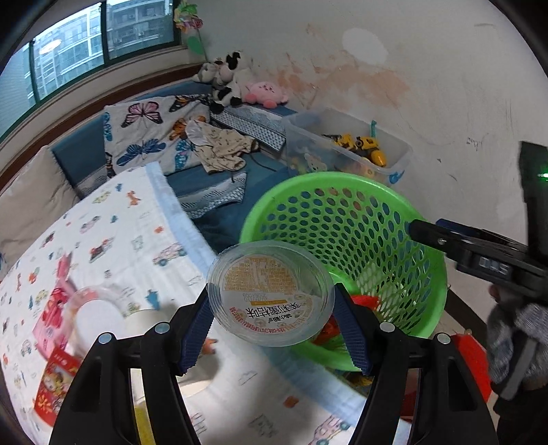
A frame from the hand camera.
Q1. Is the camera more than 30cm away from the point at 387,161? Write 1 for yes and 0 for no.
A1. 1

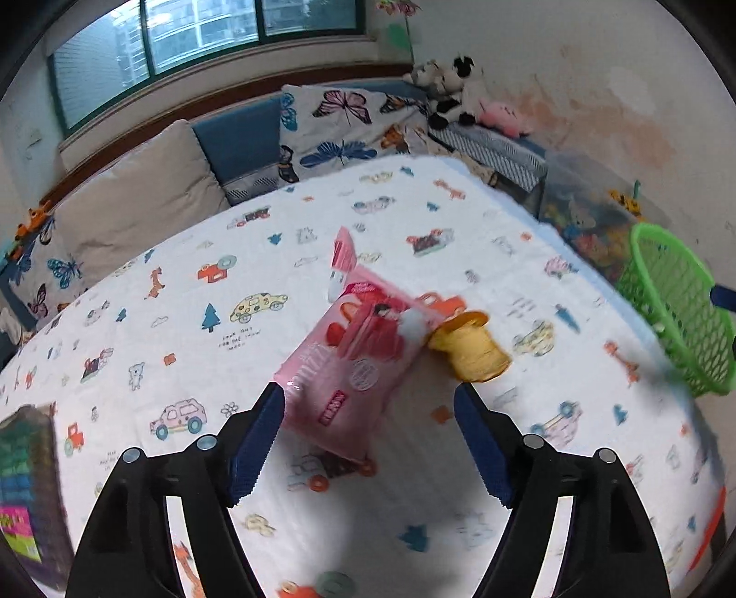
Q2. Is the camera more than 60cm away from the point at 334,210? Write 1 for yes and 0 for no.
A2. 0

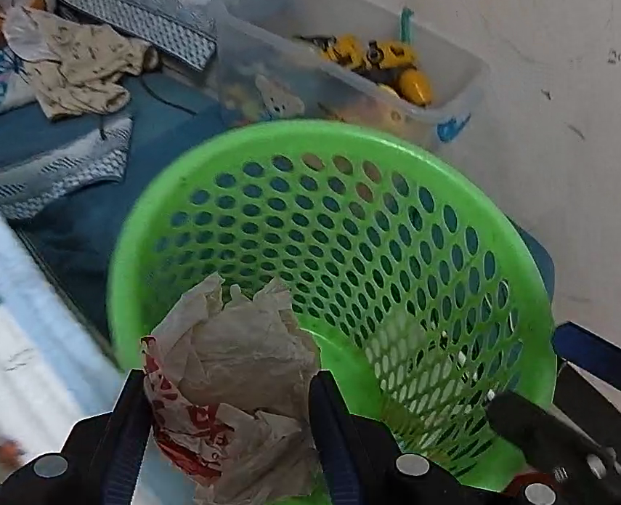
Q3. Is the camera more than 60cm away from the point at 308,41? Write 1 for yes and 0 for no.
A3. 1

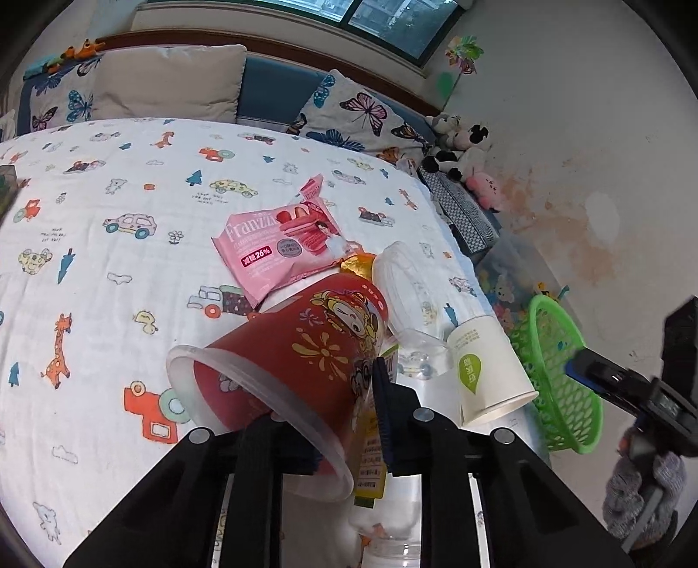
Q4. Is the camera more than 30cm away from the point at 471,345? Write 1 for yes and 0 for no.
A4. 0

